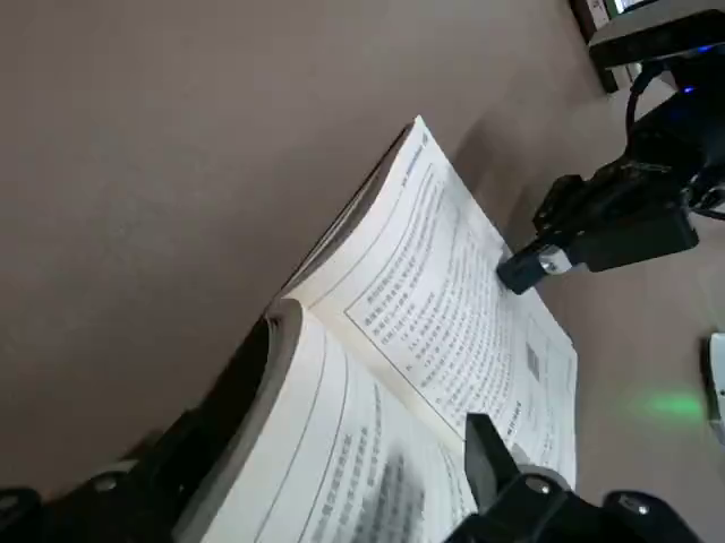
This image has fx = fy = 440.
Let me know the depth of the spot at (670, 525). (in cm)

Maybe 8.4cm.

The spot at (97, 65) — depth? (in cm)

It's about 16.2cm away.

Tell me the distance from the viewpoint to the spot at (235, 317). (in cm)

About 18.0cm.

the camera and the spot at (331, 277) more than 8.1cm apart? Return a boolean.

true

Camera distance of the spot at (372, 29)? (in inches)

Roughly 10.9in from the viewpoint.

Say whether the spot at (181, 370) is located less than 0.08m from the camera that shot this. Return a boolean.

false

